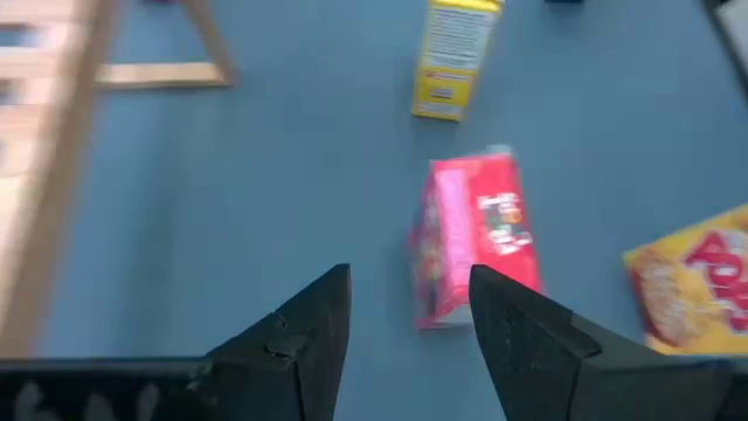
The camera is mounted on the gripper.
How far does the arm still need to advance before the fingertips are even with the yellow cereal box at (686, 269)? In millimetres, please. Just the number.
110
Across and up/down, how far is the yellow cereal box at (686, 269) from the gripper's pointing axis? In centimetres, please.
right 18.1 and down 5.6
